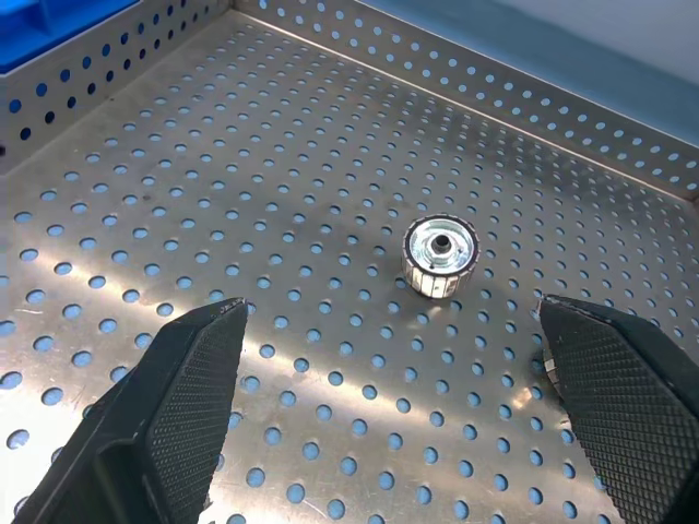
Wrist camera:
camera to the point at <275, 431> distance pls Close to 6.8 in.
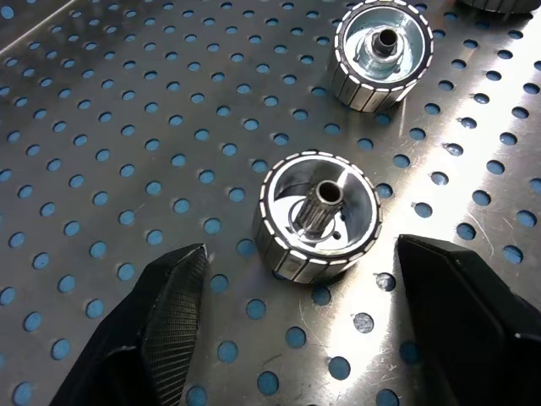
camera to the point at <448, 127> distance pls Close to 5.0 in.
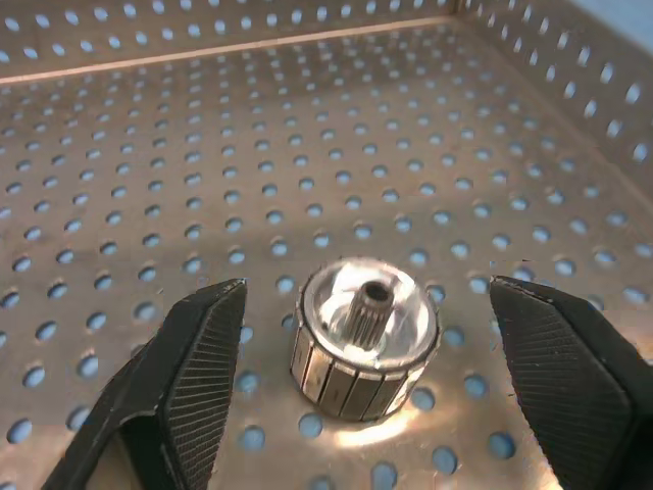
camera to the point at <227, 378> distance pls Close to 3.1 in.
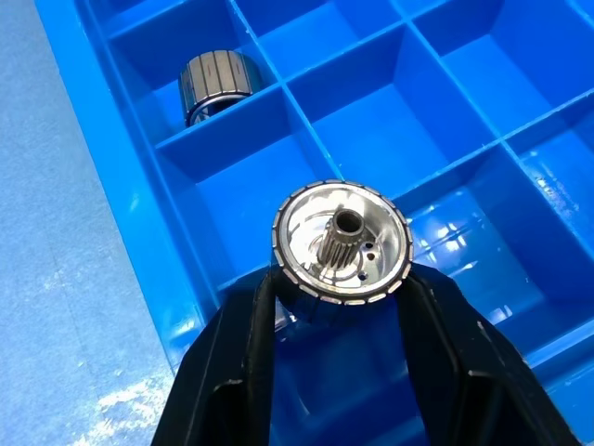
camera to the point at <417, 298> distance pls Close to 3.3 in.
